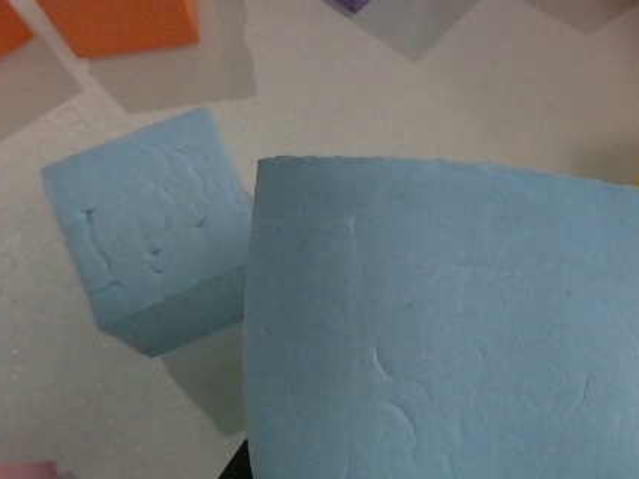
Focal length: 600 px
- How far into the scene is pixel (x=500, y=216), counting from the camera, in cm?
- Maybe 7.0 centimetres.
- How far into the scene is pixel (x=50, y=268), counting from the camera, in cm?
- 26.0 centimetres or so.
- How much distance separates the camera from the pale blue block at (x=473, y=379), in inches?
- That's 2.6 inches.
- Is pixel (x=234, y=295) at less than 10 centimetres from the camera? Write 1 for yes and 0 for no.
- 0
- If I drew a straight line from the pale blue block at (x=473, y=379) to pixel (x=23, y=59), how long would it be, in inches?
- approx 11.8 inches
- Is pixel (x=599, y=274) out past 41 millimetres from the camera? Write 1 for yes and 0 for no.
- 1
